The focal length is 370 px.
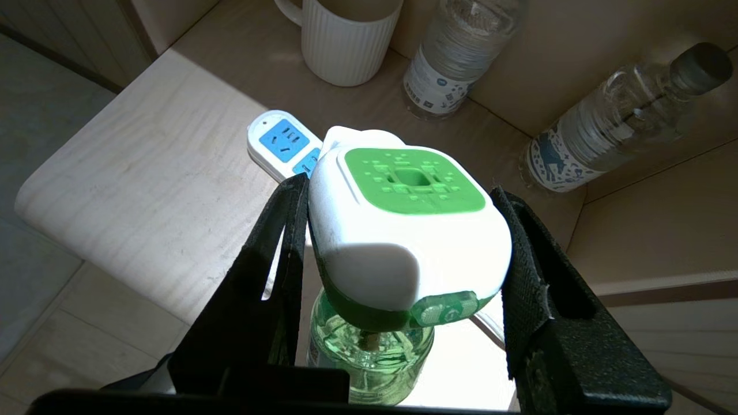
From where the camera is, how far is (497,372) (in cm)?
35.5

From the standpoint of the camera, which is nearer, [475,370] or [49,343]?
[475,370]

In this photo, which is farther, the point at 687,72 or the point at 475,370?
the point at 475,370

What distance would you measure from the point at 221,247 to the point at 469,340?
0.25 metres

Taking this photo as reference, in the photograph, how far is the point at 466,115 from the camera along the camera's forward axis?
440mm

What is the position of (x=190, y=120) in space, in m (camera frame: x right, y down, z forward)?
(-0.179, -0.089, 0.367)

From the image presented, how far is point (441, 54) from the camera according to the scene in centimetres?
33.2

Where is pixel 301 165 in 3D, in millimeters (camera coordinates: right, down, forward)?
(-64, -41, 345)

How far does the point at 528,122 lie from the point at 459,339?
25.9 cm

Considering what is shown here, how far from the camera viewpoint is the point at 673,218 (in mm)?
300

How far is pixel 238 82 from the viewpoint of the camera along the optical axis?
39.2 centimetres

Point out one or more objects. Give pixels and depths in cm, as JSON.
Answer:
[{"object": "desk", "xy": [143, 190], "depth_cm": 33.7}, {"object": "white ribbed mug", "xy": [346, 40], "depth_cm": 34.8}, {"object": "white power strip", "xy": [282, 143], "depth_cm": 34.8}]

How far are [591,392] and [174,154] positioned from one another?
1.234ft

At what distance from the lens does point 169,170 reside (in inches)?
13.68

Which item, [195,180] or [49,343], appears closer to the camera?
[195,180]

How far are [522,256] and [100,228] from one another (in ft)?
1.17

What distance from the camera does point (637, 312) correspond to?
31.8 cm

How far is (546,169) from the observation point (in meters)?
0.38
